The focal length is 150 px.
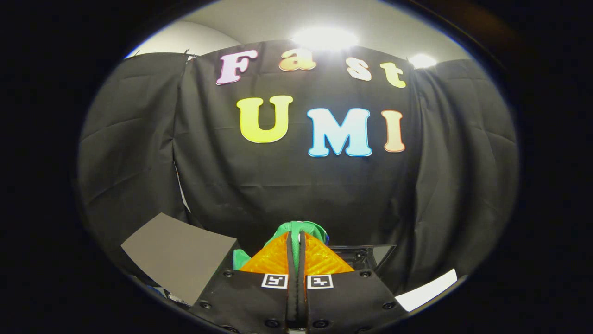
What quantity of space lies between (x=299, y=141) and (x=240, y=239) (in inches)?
36.21

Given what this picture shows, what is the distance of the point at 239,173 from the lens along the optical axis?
871 millimetres

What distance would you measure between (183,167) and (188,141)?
0.198 meters

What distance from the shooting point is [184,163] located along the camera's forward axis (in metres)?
0.782

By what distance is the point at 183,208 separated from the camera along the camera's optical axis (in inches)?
31.85

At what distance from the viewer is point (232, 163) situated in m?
0.855

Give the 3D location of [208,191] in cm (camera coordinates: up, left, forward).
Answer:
(-14.1, 61.5, 88.0)

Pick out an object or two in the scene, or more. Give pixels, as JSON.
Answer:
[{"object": "green garment", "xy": [301, 228]}]

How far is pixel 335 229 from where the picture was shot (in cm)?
92.7

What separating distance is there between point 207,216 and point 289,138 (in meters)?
0.853

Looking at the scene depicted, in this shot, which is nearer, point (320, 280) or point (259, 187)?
point (320, 280)

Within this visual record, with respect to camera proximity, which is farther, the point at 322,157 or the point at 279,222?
the point at 279,222

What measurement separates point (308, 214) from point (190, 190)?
0.817 metres

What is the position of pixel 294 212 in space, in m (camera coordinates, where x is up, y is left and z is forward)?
(-0.274, 0.032, 0.909)

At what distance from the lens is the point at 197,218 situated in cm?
90.1

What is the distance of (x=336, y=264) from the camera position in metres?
0.082

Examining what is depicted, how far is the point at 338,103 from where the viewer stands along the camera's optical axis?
2.444 ft
